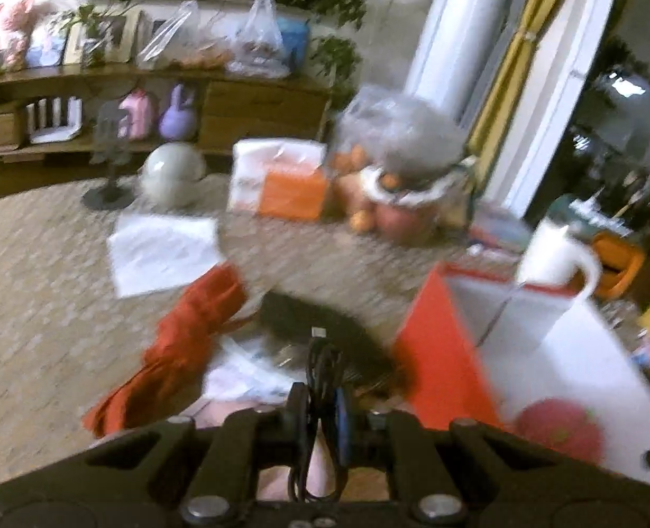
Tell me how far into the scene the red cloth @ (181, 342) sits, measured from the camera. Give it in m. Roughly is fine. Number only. 0.28
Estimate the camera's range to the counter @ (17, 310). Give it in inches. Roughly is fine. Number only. 12
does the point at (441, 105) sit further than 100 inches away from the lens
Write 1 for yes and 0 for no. 0
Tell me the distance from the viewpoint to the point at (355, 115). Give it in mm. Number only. 480
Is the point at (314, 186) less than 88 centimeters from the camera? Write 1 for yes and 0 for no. 1
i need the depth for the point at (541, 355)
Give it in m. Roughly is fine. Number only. 0.42
